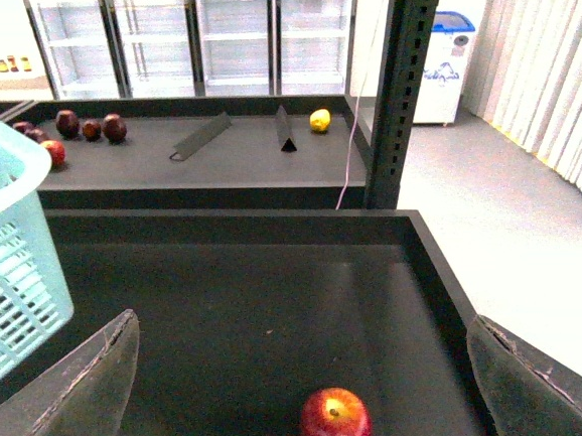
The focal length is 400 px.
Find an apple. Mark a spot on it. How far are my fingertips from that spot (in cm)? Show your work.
Where the fingertips would meet: at (301, 327), depth ≈ 10.0 cm
Apple: at (336, 425), depth ≈ 43.8 cm
Forward = object depth - fingertip depth = 43.8 - 10.0 = 33.8 cm
Right of the fingertips ≈ 6.5 cm
Down from the fingertips ≈ 18.4 cm
Distance = √(forward² + right² + down²) = √(33.8² + 6.5² + 18.4²) = 39.0 cm
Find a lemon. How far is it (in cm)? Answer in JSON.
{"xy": [321, 119], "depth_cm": 134.0}
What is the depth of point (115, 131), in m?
1.310
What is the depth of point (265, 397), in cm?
53.5
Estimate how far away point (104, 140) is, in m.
1.342
